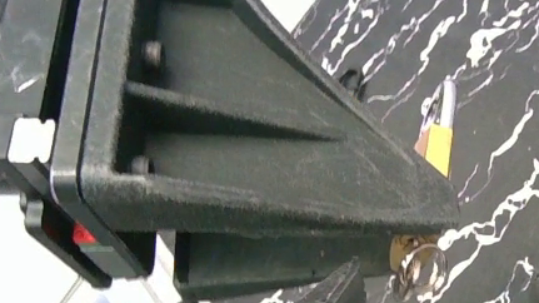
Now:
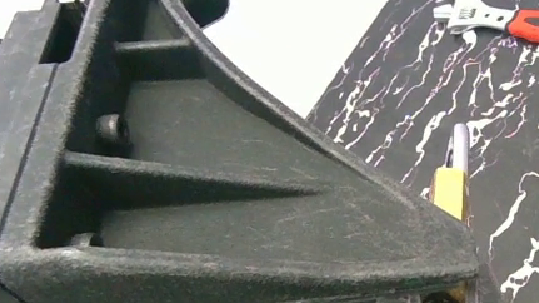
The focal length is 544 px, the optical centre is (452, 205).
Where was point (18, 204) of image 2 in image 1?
moved
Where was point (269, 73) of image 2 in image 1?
out of view
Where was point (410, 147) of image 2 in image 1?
[414, 53]
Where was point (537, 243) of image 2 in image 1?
out of view
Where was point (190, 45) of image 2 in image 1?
moved
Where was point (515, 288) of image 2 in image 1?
[513, 210]
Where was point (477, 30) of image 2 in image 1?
out of view
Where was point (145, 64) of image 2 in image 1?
moved
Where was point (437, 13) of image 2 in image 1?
out of view
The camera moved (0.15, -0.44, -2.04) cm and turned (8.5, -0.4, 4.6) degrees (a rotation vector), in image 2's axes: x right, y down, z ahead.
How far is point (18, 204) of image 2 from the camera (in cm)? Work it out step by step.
In image 1: it moved, so can't triangulate
Depth ≈ 8.9 cm
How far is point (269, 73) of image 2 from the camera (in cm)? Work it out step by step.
In image 1: out of view, so can't triangulate
Depth ≈ 68.5 cm
